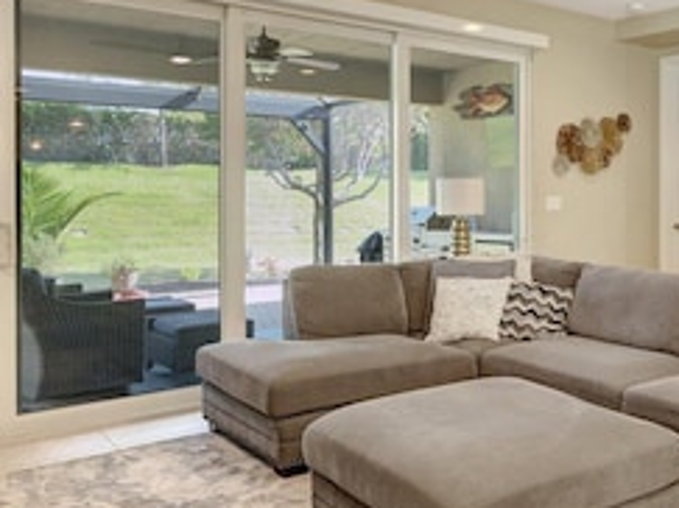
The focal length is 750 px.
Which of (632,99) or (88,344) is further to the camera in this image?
(632,99)

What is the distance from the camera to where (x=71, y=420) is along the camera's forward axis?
432 cm

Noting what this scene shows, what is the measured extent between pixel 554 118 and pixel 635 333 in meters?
2.64

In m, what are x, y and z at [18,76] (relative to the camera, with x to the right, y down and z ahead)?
(-1.52, -0.90, 4.15)

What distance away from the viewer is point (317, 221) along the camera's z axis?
16.2ft

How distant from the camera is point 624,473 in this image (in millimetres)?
2166

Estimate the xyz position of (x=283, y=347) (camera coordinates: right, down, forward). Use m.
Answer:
(-0.22, 0.45, 3.85)

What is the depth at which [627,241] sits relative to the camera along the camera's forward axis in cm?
628

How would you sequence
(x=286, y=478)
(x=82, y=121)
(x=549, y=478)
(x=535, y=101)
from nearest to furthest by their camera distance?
(x=549, y=478) → (x=286, y=478) → (x=82, y=121) → (x=535, y=101)

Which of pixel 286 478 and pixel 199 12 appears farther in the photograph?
pixel 199 12

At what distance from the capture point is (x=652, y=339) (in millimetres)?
3543

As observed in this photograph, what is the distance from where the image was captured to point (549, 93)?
227 inches

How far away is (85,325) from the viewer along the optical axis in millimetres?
4382

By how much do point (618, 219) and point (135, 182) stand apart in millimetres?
3944

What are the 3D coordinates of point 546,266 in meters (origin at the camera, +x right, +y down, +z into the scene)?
(1.28, 0.08, 4.42)

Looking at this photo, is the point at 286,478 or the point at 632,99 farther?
the point at 632,99

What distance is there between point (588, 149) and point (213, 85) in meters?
3.07

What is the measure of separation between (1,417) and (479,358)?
234cm

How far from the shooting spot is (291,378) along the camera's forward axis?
343cm

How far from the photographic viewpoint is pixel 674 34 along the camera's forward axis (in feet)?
18.8

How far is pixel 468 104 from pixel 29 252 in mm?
2997

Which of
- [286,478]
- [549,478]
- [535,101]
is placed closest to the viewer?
[549,478]

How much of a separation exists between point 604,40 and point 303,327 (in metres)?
3.77
